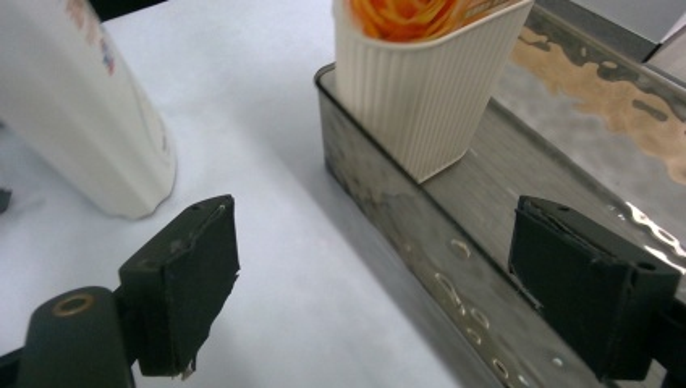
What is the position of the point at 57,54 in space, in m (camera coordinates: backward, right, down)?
(-0.141, -0.115, -0.056)

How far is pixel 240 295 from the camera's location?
7.90 inches

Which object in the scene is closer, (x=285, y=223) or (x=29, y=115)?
(x=29, y=115)

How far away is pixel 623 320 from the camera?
0.213 ft

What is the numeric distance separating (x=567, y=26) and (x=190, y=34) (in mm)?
304

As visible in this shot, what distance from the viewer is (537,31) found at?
227 millimetres

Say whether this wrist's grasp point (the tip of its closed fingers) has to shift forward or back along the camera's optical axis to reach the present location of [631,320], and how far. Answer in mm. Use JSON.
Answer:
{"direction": "back", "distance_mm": 48}

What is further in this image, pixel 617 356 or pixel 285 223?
pixel 285 223

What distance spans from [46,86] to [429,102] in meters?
0.17

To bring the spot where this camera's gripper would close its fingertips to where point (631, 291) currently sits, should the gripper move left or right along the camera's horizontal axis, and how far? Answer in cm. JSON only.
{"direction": "right", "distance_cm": 4.4}

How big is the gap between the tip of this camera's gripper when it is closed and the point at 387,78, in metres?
0.07

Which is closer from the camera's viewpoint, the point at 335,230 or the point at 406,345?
the point at 406,345

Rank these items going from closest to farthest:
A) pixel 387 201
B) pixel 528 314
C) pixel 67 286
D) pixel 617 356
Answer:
pixel 617 356, pixel 528 314, pixel 387 201, pixel 67 286

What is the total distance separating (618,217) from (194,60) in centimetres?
34.5

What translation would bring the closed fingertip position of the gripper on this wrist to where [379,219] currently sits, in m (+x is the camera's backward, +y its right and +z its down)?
(-0.095, 0.013, 0.008)

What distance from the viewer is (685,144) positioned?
0.19 meters

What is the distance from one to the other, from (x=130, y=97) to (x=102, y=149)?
32 millimetres

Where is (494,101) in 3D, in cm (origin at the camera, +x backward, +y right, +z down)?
(-28.2, 12.2, -7.4)

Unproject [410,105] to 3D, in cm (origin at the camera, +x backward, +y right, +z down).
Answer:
(-15.9, 3.1, -4.0)

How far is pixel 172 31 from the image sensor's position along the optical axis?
0.33 meters

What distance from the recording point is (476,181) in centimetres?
24.0

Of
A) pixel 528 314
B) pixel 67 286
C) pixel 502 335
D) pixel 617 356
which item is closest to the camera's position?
pixel 617 356

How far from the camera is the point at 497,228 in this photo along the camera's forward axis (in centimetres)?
22.2

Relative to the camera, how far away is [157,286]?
0.06m

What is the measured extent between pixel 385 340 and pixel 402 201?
0.08 meters

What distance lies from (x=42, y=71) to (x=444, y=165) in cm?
21.4

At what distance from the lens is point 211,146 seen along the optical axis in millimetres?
257
